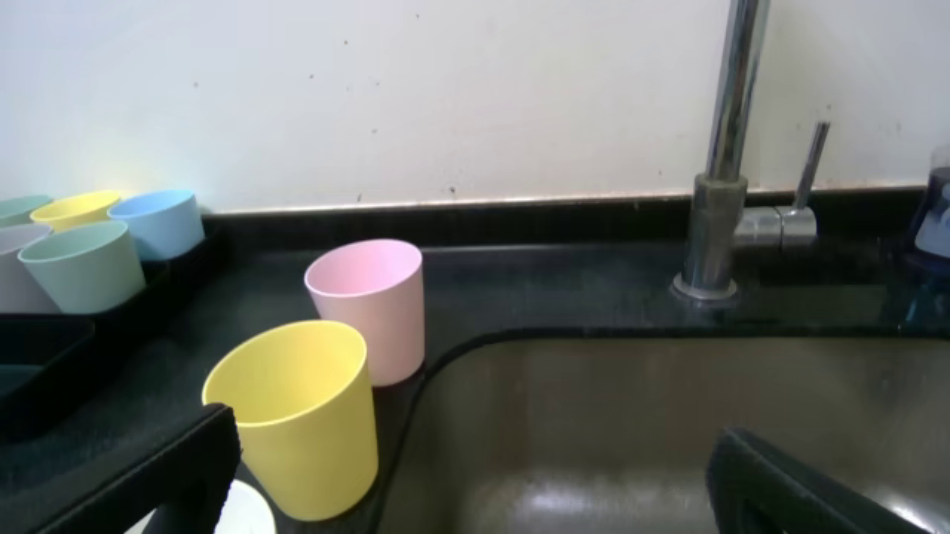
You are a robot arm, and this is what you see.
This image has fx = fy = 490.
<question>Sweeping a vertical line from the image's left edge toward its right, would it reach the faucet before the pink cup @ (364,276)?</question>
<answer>No</answer>
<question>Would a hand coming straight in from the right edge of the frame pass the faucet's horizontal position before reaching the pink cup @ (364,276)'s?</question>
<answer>Yes</answer>
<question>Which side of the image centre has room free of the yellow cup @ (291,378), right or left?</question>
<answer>Right</answer>
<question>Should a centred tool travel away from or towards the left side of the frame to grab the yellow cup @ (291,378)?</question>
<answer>Towards</answer>
